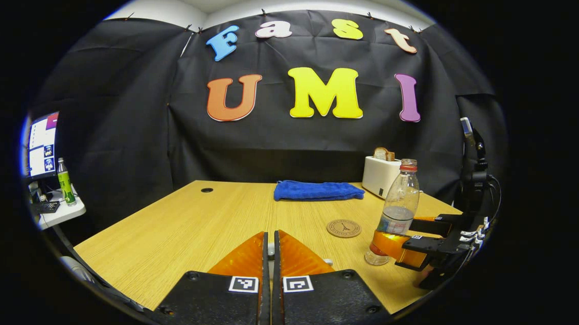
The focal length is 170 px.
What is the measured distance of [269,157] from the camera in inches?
28.32

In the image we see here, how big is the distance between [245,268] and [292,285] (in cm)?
3.7

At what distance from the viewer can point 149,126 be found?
0.589m

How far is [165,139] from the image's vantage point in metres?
0.696

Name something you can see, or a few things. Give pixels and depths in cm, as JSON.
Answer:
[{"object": "round coaster", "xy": [344, 227], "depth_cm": 36.1}]

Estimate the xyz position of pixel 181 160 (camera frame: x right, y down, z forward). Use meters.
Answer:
(-0.588, -0.017, 0.755)

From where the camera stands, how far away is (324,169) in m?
0.723

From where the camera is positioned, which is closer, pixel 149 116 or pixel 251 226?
pixel 251 226

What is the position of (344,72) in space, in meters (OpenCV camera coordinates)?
(0.281, -0.499, 0.653)

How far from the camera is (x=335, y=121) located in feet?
2.263

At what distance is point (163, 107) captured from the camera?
0.659 metres

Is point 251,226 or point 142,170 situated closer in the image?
point 251,226

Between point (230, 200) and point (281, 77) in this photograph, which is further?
point (281, 77)

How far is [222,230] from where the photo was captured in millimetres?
329

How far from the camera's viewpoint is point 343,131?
0.691m

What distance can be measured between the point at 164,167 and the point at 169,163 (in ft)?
0.145

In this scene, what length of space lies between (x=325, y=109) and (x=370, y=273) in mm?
689

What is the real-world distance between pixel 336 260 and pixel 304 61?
2.895ft
